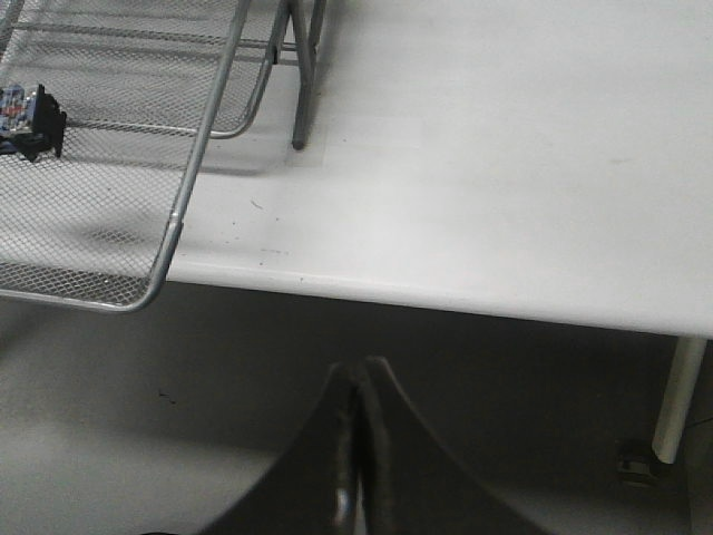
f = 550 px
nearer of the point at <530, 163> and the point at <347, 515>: the point at <347, 515>
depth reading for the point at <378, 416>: 8.8 centimeters
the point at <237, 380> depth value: 113.6 centimeters
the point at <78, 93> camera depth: 46.1 centimeters
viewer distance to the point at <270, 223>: 40.8 centimeters
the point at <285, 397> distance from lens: 111.1 centimeters
